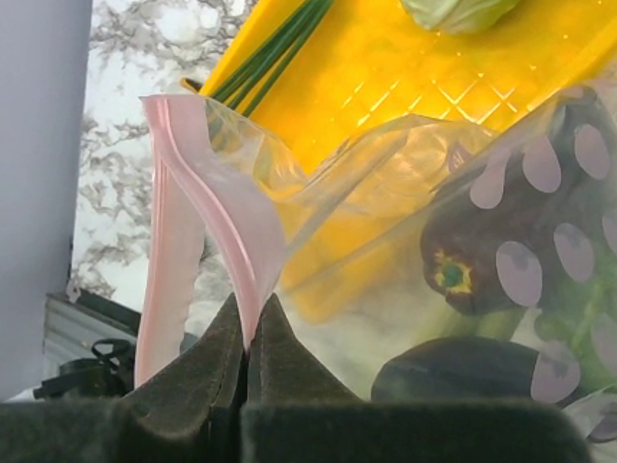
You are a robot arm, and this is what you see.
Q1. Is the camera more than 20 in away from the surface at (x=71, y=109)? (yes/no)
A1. Yes

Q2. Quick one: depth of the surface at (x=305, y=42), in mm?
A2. 525 mm

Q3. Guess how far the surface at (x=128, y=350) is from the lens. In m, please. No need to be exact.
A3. 0.69 m

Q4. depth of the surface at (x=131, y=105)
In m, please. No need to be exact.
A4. 0.70 m

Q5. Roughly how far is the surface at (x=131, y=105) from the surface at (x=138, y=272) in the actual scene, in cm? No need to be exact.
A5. 21 cm

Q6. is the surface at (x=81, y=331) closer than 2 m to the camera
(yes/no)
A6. Yes

